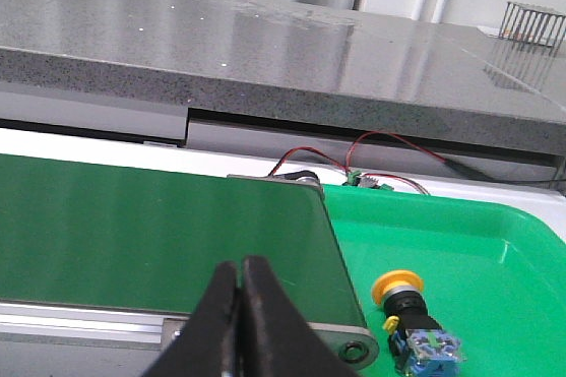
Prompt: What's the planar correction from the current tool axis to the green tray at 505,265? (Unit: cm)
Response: It's 23.7 centimetres right and 17.7 centimetres down in the gripper's frame.

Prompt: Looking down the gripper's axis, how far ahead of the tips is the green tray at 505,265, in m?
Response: 0.298 metres.

